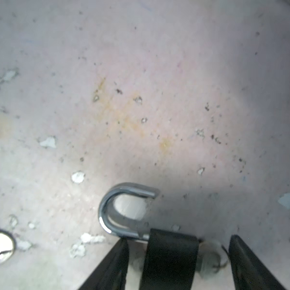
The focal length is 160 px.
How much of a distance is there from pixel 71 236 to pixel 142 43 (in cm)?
11.0

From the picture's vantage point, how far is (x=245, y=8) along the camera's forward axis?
8.7 centimetres

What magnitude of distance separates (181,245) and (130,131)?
0.219 feet

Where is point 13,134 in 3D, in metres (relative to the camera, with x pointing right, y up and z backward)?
(-0.068, 0.005, -0.104)

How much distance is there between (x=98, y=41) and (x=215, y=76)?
2.63 inches

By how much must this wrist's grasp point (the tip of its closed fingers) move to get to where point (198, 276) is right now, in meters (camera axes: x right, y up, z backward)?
(0.016, -0.024, -0.006)

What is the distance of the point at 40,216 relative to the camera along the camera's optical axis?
0.104 meters

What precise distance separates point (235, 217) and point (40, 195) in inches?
4.53

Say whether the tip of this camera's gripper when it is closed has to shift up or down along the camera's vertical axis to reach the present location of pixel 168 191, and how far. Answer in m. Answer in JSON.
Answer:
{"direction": "up", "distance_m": 0.028}

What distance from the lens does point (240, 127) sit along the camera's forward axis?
0.090 metres

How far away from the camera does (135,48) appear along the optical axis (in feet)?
0.311

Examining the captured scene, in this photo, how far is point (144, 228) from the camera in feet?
0.322

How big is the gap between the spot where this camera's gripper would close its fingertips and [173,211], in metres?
0.017

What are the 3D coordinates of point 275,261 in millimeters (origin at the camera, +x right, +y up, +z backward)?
(85, -72, -90)

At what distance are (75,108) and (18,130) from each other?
0.104 feet

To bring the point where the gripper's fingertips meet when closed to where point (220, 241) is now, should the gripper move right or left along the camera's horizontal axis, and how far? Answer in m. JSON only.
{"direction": "right", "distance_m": 0.030}

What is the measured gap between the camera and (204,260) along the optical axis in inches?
3.69

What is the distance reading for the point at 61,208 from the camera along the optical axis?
103 millimetres

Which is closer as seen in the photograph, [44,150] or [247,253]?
[247,253]

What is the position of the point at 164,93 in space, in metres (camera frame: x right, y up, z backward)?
(0.012, 0.027, -0.094)

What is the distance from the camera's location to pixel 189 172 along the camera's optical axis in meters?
0.094

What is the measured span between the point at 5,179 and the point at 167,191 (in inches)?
3.48

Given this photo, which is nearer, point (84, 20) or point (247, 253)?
point (247, 253)

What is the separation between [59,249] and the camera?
0.104 meters
